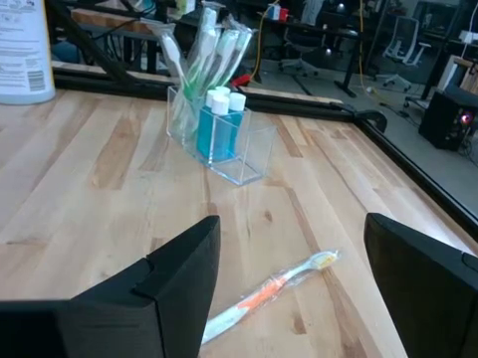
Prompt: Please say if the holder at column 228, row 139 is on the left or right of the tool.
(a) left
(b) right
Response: a

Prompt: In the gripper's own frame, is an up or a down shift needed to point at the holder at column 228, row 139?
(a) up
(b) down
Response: b

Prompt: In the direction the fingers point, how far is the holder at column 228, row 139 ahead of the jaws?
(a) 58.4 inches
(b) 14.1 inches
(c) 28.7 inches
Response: b

